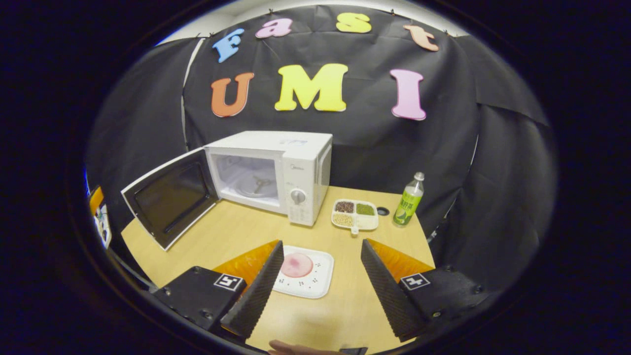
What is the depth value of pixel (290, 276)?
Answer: 11.6 inches.
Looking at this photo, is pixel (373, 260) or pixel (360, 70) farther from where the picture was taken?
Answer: Pixel (360, 70).
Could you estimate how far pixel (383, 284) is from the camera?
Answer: 3.0 inches.
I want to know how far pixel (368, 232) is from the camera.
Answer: 17.6 inches.
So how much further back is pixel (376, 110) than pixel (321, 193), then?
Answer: 3.6 inches.
